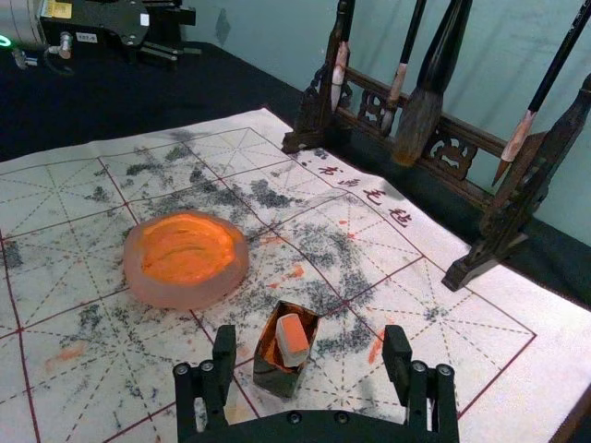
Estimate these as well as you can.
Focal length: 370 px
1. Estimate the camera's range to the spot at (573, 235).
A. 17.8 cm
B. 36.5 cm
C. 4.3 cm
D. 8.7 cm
B. 36.5 cm
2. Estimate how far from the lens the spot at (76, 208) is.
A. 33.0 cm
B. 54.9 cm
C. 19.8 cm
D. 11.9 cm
A. 33.0 cm
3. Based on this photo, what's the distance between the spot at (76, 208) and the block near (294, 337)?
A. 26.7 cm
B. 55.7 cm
A. 26.7 cm
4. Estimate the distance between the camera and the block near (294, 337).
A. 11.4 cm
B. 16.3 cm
B. 16.3 cm
